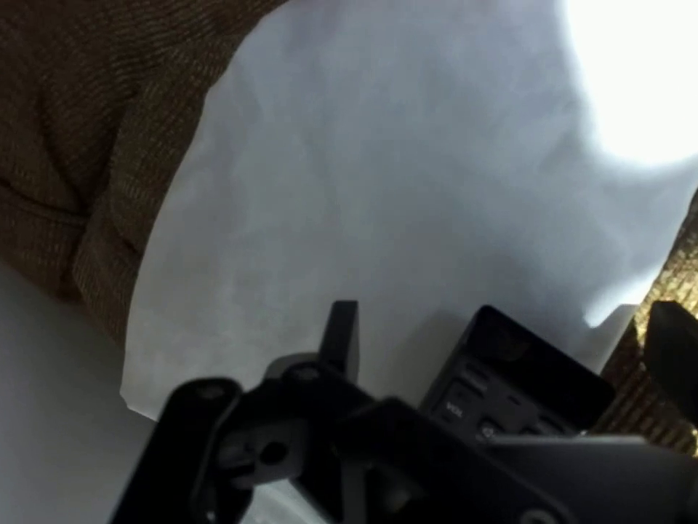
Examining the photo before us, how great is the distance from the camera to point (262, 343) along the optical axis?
224 mm

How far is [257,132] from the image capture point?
22.0 centimetres

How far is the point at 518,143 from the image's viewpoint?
0.590ft

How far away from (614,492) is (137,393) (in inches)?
9.44

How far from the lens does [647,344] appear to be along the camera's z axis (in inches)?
5.90

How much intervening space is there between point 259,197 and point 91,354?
0.757 feet

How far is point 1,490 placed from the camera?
1.162 ft

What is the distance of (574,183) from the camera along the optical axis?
0.171 metres

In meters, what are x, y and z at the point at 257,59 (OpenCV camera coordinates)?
(-0.037, -0.083, 0.224)

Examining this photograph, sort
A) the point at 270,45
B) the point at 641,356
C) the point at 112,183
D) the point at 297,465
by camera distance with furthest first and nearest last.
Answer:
the point at 112,183 > the point at 270,45 > the point at 641,356 > the point at 297,465

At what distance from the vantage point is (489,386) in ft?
0.524

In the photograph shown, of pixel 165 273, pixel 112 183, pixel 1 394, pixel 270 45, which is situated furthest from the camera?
pixel 1 394

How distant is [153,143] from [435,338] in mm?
161

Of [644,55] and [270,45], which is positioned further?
[270,45]

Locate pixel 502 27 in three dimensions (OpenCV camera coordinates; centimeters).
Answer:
(5.7, -8.8, 19.5)

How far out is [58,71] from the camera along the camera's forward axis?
288 millimetres

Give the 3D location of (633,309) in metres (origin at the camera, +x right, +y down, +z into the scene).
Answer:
(0.090, 0.015, 0.161)

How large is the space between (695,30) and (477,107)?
0.258ft

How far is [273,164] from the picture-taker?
0.216 m

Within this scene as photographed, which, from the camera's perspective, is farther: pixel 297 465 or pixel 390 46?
pixel 390 46

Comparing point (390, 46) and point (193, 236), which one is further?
point (193, 236)

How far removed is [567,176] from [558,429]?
0.081 m
